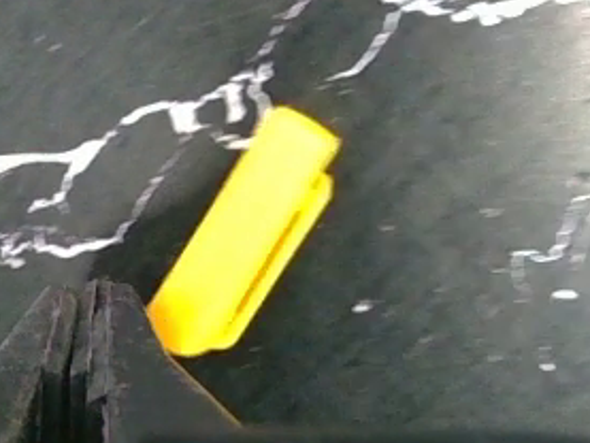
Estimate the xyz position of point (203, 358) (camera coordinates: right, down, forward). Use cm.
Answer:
(-1.6, 2.3, 15.6)

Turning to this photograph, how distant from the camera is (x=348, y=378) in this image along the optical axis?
0.501ft

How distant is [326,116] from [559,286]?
4.2 centimetres

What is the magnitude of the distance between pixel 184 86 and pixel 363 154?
0.099 ft

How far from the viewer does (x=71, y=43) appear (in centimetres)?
14.9

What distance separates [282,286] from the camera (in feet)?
0.497

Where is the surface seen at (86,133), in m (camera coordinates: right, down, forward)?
(-0.035, -0.015, 0.152)

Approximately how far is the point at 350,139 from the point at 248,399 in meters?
0.047

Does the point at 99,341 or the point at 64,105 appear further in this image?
the point at 64,105

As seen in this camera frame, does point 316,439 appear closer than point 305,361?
Yes

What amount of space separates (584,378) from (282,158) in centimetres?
5.6

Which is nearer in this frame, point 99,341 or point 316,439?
point 316,439

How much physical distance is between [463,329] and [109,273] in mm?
58

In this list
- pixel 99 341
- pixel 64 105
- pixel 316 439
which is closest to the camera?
pixel 316 439

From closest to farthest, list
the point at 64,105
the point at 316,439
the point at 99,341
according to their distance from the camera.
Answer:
the point at 316,439 < the point at 99,341 < the point at 64,105

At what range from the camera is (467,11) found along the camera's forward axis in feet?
0.455

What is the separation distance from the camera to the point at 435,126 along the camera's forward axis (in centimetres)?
14.3

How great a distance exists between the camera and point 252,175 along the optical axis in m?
0.139

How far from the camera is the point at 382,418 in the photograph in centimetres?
15.3

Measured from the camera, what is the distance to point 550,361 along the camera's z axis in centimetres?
14.7

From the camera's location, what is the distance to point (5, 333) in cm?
15.7

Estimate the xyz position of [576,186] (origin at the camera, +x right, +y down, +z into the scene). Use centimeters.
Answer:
(3.9, -0.5, 14.1)
